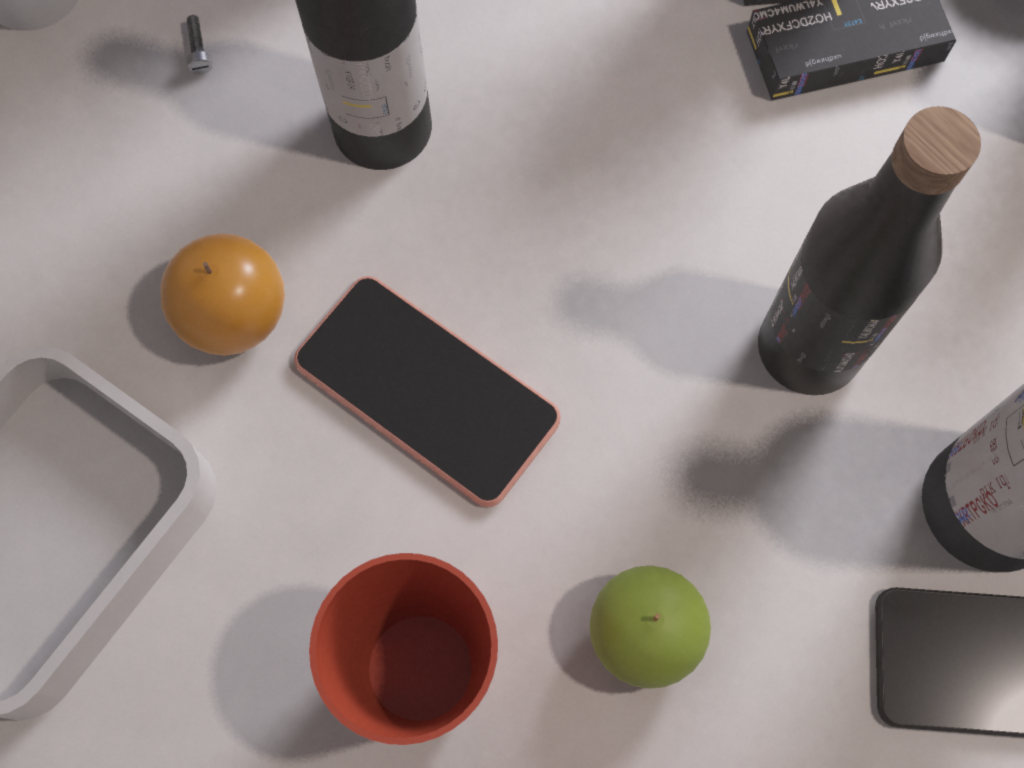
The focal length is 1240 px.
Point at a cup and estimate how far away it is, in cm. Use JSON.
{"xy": [403, 648], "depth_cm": 64.5}
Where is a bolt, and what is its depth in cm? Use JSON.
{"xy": [197, 54], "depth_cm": 74.7}
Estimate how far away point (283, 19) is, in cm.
77.2
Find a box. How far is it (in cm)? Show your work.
Pixel: (845, 41)
Edge pixels: (756, 56), (944, 14)
Size in pixels = √((944 - 756)² + (56 - 14)²) = 193 px
Physical size ≈ 11.5 cm
Depth = focal length × physical size / size in pixels = 1240 × 11.5 / 193 = 73.9 cm
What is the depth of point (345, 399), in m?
0.684
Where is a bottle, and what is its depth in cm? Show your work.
Pixel: (867, 258)
Edge pixels: (821, 209), (923, 289)
Size in pixels = √((923 - 821)² + (289 - 209)²) = 130 px
Physical size ≈ 5.8 cm
Depth = focal length × physical size / size in pixels = 1240 × 5.8 / 130 = 55.3 cm
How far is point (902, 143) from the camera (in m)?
0.484
